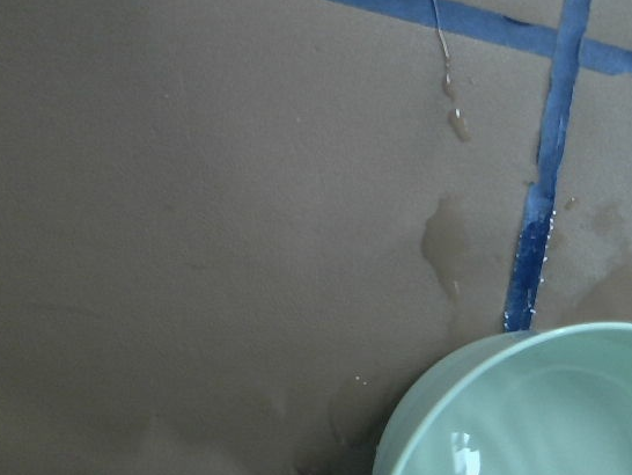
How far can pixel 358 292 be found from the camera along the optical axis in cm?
16.9

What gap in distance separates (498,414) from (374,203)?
78 millimetres

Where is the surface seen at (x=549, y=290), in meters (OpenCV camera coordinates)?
(0.078, 0.018, 0.177)

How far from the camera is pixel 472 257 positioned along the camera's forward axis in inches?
6.83

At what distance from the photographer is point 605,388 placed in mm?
169

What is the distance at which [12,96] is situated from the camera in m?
0.156

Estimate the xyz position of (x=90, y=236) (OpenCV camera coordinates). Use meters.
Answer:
(-0.066, 0.000, 0.160)

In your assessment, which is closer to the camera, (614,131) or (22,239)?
(22,239)

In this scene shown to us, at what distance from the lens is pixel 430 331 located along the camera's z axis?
17.2 centimetres

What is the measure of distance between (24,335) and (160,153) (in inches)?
2.58

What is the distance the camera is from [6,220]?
15.7 cm

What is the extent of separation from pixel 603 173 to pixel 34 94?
0.180 meters

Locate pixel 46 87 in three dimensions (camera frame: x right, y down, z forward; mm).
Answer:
(-77, -43, 157)

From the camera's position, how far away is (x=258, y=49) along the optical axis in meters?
0.164

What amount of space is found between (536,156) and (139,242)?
0.129 metres

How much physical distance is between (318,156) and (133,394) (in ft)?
0.297

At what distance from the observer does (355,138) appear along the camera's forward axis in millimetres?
168

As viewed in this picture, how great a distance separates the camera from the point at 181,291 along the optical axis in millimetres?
163

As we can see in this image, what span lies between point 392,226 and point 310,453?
76 mm
